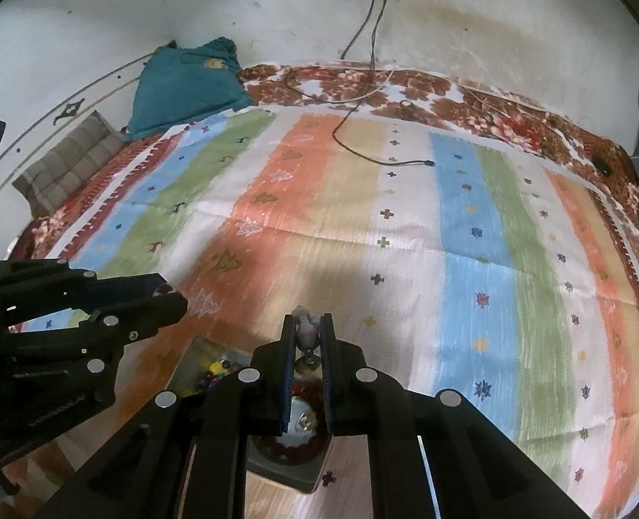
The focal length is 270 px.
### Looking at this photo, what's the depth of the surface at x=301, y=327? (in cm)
11.7

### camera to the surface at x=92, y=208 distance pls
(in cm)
44.2

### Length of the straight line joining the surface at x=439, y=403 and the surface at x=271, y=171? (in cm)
46.3

